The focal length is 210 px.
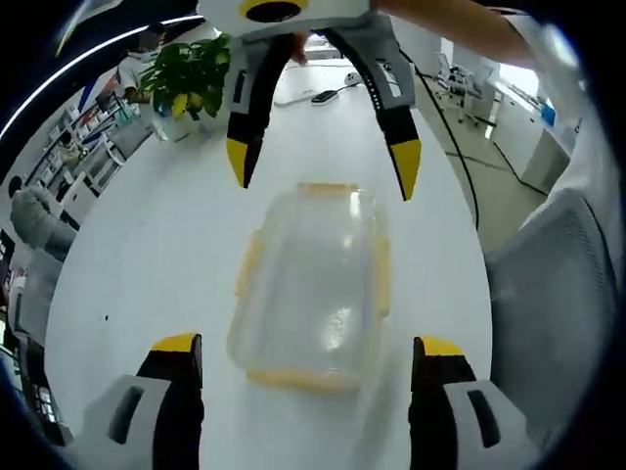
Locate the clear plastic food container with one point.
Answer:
(311, 284)

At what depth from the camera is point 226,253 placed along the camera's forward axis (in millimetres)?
265

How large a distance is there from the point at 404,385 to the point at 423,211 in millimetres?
226

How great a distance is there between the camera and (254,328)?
20.6cm

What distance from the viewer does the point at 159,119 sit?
48.3cm

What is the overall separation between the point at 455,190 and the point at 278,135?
1.254 feet

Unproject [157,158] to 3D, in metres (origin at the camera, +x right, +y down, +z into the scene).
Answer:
(-0.515, -0.284, 0.518)

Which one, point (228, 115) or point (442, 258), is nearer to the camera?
point (442, 258)

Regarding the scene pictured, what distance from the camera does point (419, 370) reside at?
6.5cm

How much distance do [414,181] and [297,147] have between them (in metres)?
0.312

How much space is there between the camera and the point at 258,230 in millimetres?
278

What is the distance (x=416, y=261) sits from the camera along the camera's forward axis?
223mm

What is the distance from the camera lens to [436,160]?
1.055ft

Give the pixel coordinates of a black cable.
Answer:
[465,166]

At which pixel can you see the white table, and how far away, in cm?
(147, 255), 28.7 cm

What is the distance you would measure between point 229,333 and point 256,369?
2.06 inches

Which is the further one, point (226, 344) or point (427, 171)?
point (427, 171)

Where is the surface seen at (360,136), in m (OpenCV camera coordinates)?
(0.105, -0.219, 0.381)

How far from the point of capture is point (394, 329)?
187mm

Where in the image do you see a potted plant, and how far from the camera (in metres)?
[191, 83], 0.327 metres
